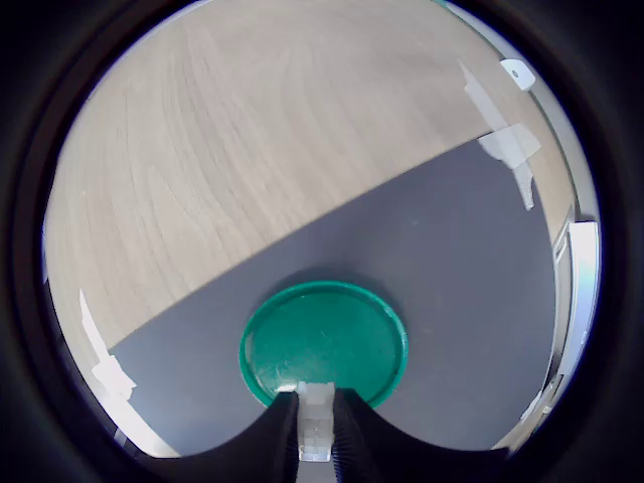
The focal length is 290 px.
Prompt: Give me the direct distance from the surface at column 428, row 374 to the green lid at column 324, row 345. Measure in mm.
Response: Somewhere around 70 mm.

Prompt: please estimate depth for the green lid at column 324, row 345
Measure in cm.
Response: It's 14 cm away.

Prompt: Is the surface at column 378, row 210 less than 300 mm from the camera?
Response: yes

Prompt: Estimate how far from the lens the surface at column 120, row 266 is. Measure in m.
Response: I'd estimate 0.12 m.

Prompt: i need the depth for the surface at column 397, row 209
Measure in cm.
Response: Approximately 14 cm.

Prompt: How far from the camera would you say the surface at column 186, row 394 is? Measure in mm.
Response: 130 mm or so.

